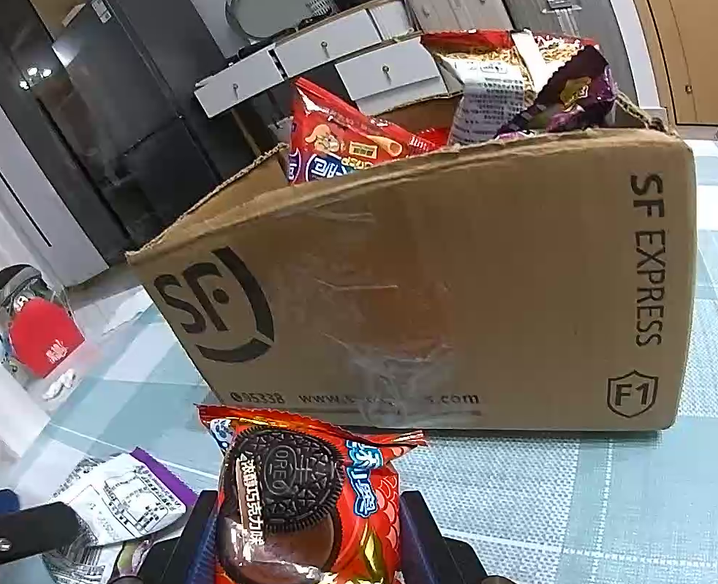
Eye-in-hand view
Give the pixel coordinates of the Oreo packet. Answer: (311,531)
